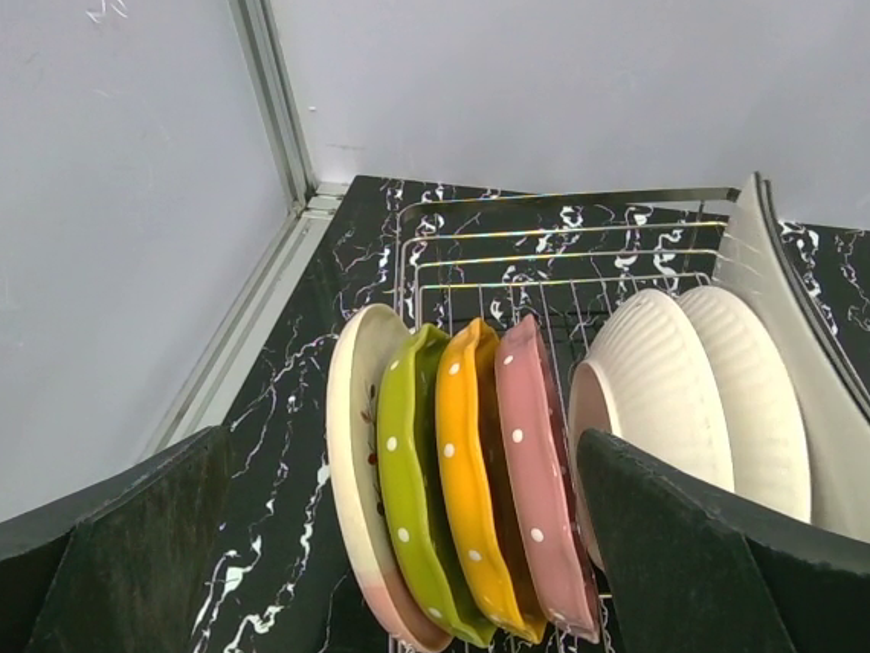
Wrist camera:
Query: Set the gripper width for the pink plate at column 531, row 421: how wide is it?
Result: 2.7 centimetres or so.
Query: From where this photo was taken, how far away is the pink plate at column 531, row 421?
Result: It's about 28.7 centimetres away.
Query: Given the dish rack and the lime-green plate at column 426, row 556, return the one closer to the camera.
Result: Looks like the lime-green plate.
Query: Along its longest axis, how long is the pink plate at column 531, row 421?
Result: close to 16.7 centimetres
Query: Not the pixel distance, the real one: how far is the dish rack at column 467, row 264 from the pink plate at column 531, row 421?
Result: About 37.7 centimetres, straight-line.
